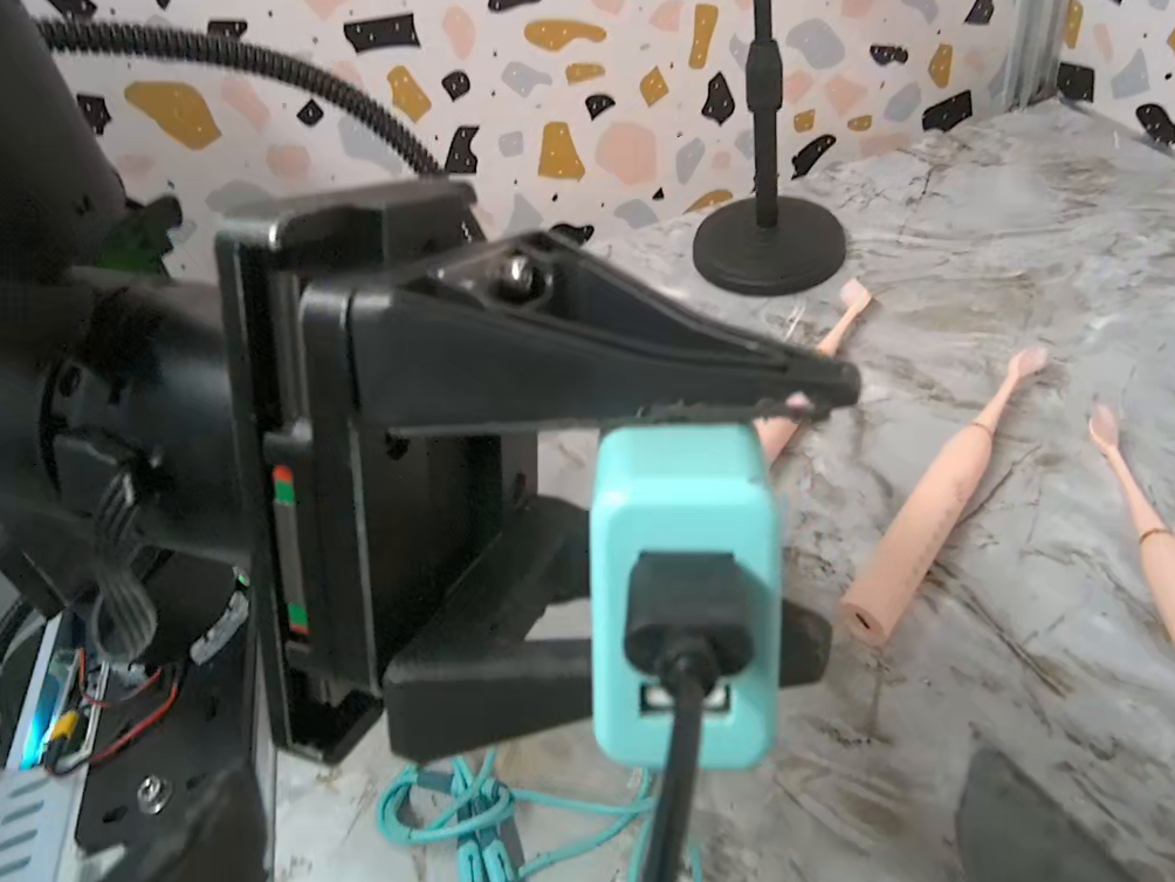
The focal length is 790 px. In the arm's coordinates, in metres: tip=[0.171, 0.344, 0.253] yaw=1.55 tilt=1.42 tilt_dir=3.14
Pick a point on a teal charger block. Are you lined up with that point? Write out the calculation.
Teal charger block: pixel (684, 496)
Going straight down, the gripper lands at: (633, 847)
Offset right in the image ≈ 0.010 m
Offset up in the image ≈ 0.027 m
Image right, in the arm's axes = (cos(yaw), sin(yaw)) = (cos(1.55), sin(1.55)) = (0.021, 1.000)
Image up, in the arm's axes = (-sin(yaw), cos(yaw)) = (-1.000, 0.021)
Move = offset right × image right + offset up × image up = 0.010 × (0.021, 1.000) + 0.027 × (-1.000, 0.021) = (-0.027, 0.011) m
New position = tip + move = (0.171, 0.344) + (-0.027, 0.011) = (0.144, 0.355) m
Distance to move = √((-0.027)² + 0.011²) = 0.029 m
Lined up (within 0.02 m)? 0.029 ≥ 0.02, so no
